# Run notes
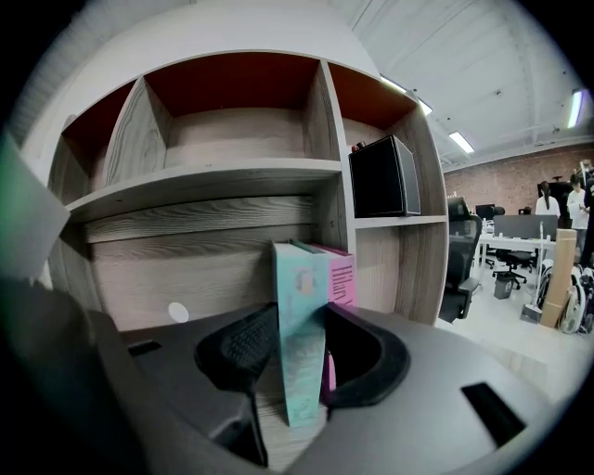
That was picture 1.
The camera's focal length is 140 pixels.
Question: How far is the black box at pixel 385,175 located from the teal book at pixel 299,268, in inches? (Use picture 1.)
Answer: It's about 7.1 inches.

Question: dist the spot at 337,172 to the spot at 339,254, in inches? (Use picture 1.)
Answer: I'd say 3.6 inches.

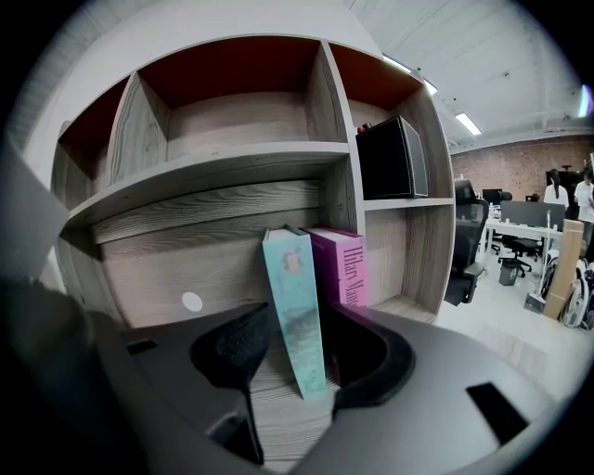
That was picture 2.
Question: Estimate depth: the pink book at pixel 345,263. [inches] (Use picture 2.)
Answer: 4.6 inches, roughly.

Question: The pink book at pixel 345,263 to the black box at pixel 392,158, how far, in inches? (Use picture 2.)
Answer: Close to 6.6 inches.

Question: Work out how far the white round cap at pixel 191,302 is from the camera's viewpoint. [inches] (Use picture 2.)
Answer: Roughly 9.6 inches from the viewpoint.

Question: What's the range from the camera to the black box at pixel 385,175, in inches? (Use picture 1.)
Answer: Maybe 6.8 inches.

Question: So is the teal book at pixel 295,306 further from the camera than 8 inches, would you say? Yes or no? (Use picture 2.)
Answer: no

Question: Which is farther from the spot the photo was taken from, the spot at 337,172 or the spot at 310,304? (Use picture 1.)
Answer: The spot at 337,172 is the farther one.

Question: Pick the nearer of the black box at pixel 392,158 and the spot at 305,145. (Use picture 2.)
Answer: the spot at 305,145

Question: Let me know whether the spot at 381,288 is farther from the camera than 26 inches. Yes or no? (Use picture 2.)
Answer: no

